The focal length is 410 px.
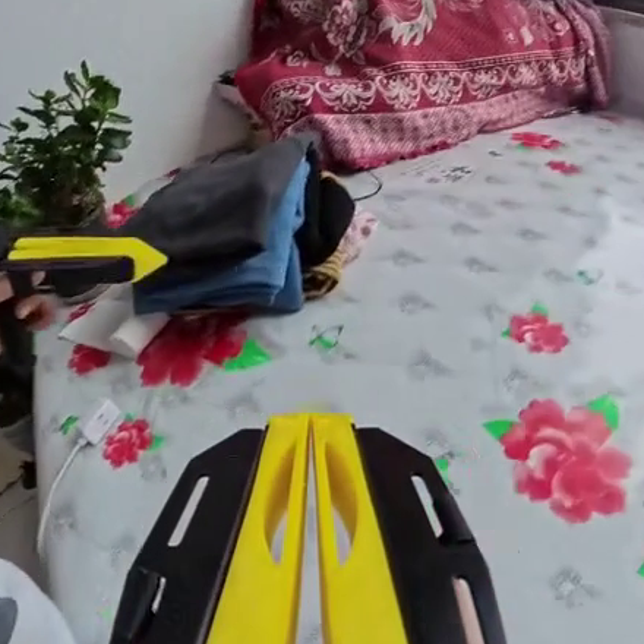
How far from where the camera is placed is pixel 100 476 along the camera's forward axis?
0.367 metres

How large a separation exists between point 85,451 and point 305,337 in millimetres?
286

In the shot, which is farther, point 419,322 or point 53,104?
point 53,104

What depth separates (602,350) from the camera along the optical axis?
0.366 m

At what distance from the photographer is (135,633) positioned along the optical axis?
0.050 m

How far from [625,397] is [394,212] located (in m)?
0.452

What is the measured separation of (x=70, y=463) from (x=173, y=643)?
438 mm

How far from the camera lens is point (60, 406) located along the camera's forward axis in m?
0.468

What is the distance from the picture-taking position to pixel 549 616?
0.646 feet

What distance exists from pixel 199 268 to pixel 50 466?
288 mm

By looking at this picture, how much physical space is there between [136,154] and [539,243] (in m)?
0.986

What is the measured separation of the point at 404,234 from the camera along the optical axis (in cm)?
60.5

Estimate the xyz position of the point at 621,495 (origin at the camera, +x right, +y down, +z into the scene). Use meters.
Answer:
(0.237, 0.117, 0.250)

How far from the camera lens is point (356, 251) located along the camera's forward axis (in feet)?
1.908

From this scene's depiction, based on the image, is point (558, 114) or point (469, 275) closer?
point (469, 275)

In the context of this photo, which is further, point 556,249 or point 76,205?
point 76,205

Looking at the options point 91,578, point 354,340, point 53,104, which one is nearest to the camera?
point 91,578

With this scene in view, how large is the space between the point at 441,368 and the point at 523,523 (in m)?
0.169

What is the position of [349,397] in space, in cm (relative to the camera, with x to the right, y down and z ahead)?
(2.6, 7.0, 38.4)

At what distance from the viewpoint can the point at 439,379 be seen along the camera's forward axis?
37.7cm

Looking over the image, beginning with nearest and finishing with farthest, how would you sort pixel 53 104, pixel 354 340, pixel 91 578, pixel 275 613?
pixel 275 613 < pixel 91 578 < pixel 354 340 < pixel 53 104

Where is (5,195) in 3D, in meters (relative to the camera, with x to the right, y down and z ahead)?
(-0.527, -0.253, 0.575)

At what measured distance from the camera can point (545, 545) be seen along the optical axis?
237 millimetres
